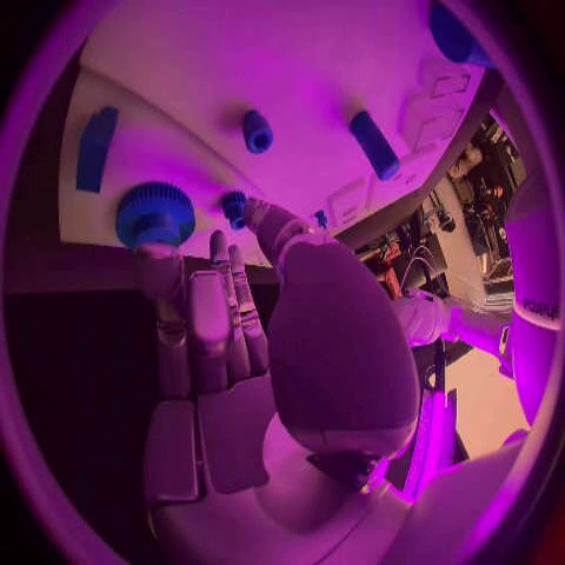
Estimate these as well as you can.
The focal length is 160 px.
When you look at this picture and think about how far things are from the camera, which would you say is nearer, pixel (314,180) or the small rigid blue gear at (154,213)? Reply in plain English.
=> It looks like the small rigid blue gear at (154,213) is nearer.
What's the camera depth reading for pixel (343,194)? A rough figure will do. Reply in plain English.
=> Roughly 17 centimeters.
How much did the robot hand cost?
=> Can't tell from the photo.
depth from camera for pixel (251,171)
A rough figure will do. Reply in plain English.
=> That's 10 centimeters.
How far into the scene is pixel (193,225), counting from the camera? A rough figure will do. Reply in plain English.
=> Approximately 12 centimeters.
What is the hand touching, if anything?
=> Apparently a blue gear.
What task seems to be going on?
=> A robot hand seems to be handling blue plastic parts on a pale surface.
